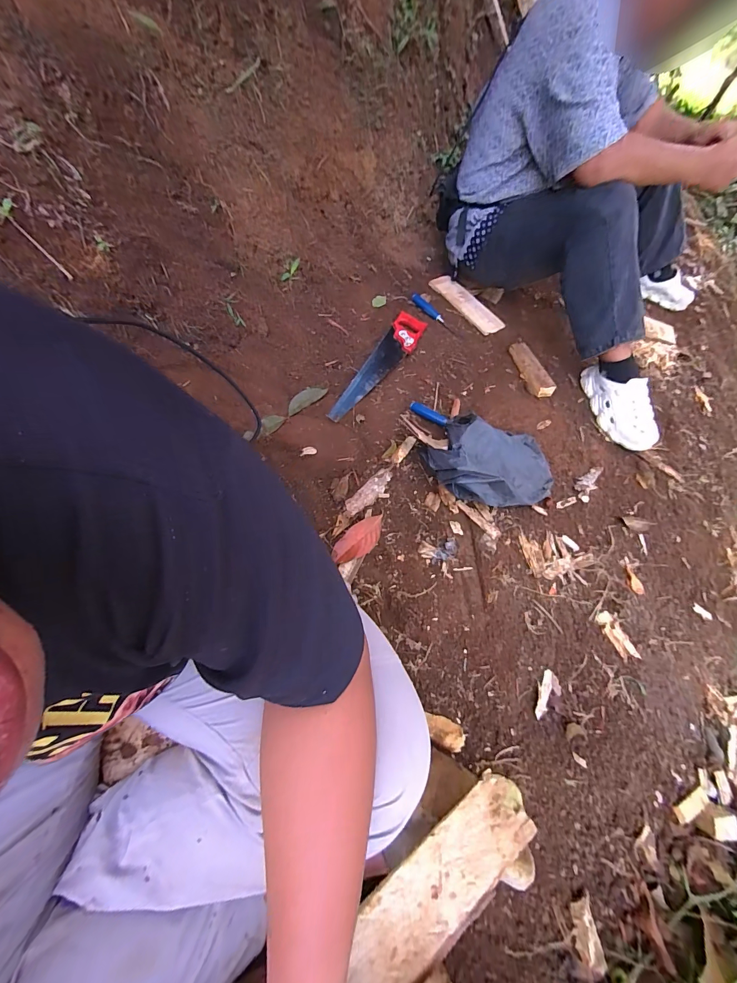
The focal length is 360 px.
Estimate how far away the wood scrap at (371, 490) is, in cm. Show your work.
Endpoints: (345, 515), (392, 472)
Actual size ≈ 13.3 cm
Size in pixels = √((392 − 345)² + (515 − 472)²) = 64 px
Depth = focal length × actual size ÷ size in pixels = 360 × 13.3 ÷ 64 = 74.8 cm
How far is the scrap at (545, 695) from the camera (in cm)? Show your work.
Endpoints: (547, 669), (540, 719)
Actual size ≈ 8.5 cm
Size in pixels = √((547 − 540)² + (719 − 669)²) = 50 px
Depth = focal length × actual size ÷ size in pixels = 360 × 8.5 ÷ 50 = 61.2 cm
